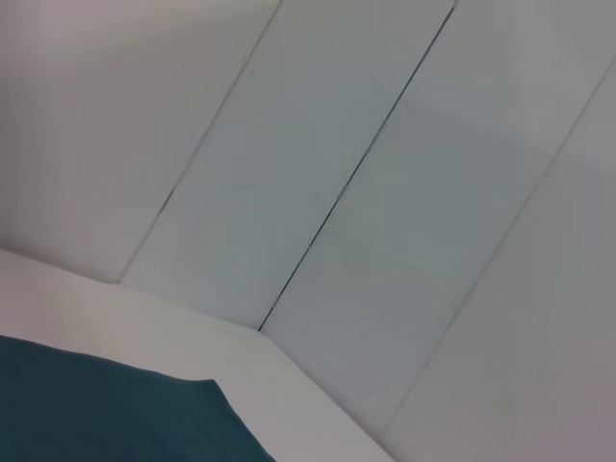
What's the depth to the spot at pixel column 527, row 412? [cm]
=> 92.5
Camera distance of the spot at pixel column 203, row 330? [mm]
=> 1083
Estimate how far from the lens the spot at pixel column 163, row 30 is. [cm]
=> 91.6
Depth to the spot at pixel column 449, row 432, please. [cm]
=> 99.1
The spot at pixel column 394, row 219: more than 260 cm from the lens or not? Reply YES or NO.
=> NO
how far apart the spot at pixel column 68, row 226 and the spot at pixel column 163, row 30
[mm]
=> 345
